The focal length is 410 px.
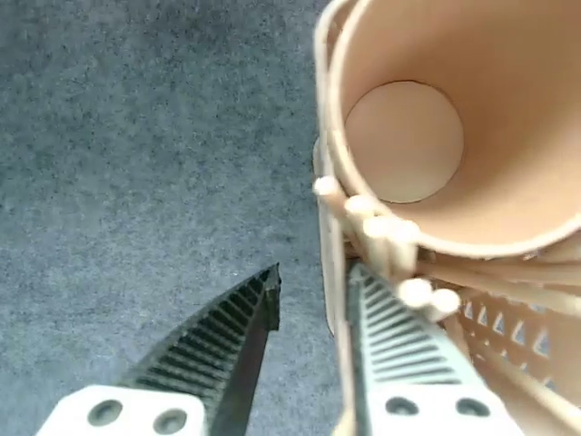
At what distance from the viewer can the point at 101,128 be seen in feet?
0.718

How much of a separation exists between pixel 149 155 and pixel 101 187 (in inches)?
1.26

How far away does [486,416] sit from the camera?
7.2 cm

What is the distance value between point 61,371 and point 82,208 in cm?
9.7

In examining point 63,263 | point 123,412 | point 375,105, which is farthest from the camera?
point 63,263

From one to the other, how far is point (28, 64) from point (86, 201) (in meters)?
0.077

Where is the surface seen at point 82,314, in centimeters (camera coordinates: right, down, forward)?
(-11.8, 5.5, 23.3)

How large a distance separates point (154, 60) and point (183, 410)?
0.188 meters

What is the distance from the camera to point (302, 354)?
23.1 centimetres

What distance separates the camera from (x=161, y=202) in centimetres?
22.2

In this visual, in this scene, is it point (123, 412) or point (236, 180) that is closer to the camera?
point (123, 412)

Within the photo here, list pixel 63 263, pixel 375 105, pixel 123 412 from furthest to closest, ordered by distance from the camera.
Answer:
pixel 63 263 > pixel 375 105 > pixel 123 412

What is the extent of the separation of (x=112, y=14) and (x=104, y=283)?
14.3cm

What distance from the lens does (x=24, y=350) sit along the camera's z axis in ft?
0.781

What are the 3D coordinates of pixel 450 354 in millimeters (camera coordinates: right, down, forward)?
(35, 30, 90)

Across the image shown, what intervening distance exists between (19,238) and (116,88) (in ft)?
0.328

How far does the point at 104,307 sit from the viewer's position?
23.2 cm

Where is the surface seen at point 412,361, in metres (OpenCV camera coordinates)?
(0.026, 0.031, 0.089)

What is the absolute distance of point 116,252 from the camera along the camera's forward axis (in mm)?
227

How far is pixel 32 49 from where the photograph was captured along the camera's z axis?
8.46 inches

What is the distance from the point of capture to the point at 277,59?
0.210 meters

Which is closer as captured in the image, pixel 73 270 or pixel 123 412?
pixel 123 412

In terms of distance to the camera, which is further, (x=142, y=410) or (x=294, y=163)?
(x=294, y=163)
